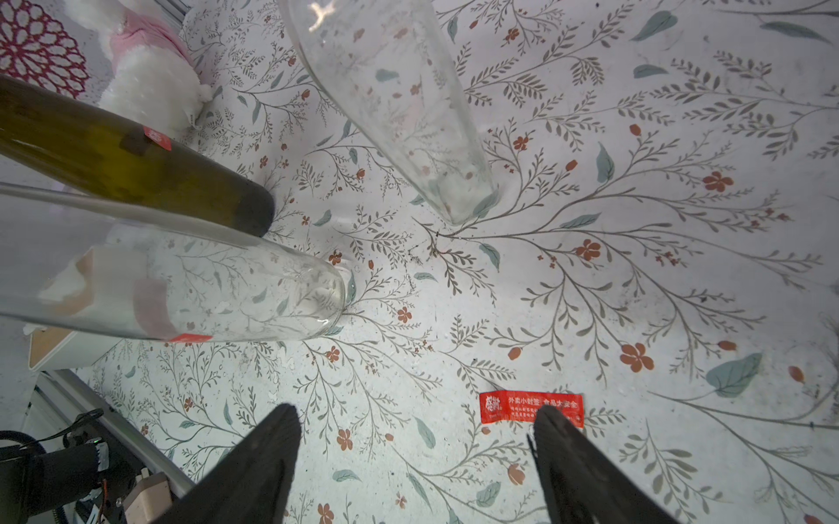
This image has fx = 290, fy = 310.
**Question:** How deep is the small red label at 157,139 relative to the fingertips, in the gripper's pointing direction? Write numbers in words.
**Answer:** Twenty-three centimetres.

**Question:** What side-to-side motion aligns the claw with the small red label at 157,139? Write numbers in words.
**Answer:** Left twenty-five centimetres.

